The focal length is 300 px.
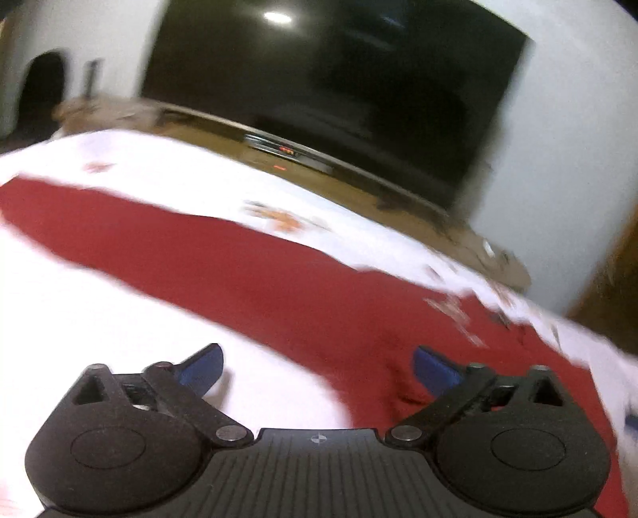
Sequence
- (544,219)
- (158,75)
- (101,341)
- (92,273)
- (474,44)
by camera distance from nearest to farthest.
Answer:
(101,341) < (92,273) < (474,44) < (158,75) < (544,219)

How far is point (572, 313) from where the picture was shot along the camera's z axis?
1060mm

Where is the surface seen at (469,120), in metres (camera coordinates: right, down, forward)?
(0.417, -0.437, 0.690)

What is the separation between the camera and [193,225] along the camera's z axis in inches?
9.44

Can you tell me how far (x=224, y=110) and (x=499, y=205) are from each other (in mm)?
1075

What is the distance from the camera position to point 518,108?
0.810 metres

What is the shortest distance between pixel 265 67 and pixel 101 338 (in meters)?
0.860

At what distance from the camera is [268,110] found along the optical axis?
783mm

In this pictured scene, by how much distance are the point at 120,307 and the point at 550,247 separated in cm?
147.2

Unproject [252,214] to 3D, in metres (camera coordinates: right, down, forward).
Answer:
(-0.091, -0.078, 0.381)

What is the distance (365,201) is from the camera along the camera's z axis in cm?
82.6

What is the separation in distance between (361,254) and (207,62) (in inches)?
31.71

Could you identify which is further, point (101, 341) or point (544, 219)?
point (544, 219)

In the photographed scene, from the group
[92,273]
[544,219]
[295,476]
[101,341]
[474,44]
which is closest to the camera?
[295,476]

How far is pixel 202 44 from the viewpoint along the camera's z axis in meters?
0.666

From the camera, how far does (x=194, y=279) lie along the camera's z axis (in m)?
0.193

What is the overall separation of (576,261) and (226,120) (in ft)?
5.210

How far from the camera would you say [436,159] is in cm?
77.8

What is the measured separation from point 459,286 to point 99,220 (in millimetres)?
490

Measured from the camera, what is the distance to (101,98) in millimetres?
898

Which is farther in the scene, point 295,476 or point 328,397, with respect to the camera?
point 328,397

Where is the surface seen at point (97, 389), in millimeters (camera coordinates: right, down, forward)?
(-74, 38, 72)

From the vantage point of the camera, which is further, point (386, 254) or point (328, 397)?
point (386, 254)
